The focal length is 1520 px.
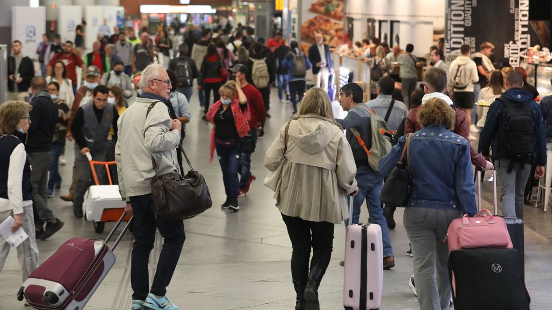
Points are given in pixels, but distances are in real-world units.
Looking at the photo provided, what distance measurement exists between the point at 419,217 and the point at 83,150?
8.34 m

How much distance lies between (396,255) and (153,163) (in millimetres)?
4933

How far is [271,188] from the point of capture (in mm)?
10695

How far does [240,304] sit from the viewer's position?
11.6 meters

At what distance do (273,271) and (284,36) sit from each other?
53.1 m

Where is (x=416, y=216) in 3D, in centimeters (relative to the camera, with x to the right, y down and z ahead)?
(91, 40, 987)

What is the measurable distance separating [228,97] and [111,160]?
5.48 ft

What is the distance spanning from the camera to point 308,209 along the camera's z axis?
33.7ft

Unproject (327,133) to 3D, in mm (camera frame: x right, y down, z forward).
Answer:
(348, -148, 10281)

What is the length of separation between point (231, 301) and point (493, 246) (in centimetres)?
318

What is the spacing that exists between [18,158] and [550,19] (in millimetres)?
26117

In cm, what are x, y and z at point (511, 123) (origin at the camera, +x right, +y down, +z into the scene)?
(222, -30, 1434)

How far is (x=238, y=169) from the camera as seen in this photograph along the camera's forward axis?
65.9 feet

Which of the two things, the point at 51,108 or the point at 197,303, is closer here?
the point at 197,303

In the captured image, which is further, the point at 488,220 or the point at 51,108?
the point at 51,108

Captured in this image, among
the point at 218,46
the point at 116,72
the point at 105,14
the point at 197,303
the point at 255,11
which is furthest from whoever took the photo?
the point at 255,11

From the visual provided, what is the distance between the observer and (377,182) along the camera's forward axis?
44.7 feet

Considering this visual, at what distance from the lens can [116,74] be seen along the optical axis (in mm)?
24703

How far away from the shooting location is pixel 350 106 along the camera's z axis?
1334cm

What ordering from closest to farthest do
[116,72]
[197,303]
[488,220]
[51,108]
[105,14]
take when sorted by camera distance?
[488,220]
[197,303]
[51,108]
[116,72]
[105,14]

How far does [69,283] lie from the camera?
9.82m

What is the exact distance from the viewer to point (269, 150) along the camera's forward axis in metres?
10.6

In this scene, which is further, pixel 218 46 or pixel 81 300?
pixel 218 46
